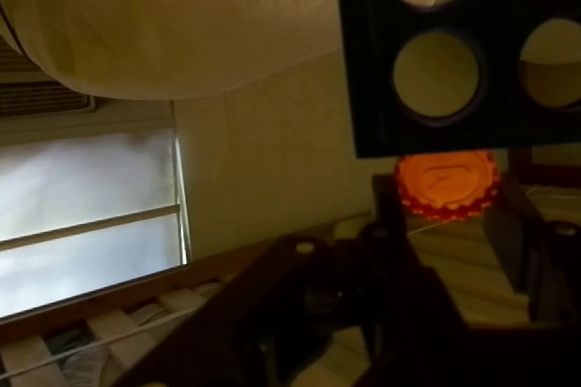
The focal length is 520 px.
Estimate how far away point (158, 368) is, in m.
0.085
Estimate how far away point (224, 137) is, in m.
1.385
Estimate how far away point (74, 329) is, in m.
1.076
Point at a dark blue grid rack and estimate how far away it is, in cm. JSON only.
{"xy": [498, 58], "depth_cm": 14.4}
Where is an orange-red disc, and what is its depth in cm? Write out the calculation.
Position in the image: (445, 185)
Edge pixels: (398, 190), (499, 183)
Span in the image = √((499 − 398)² + (190 − 183)²) = 101 px
Physical span ≈ 3.1 cm
Distance = focal length × physical span ÷ span in the image = 520 × 3.1 ÷ 101 = 16.0 cm
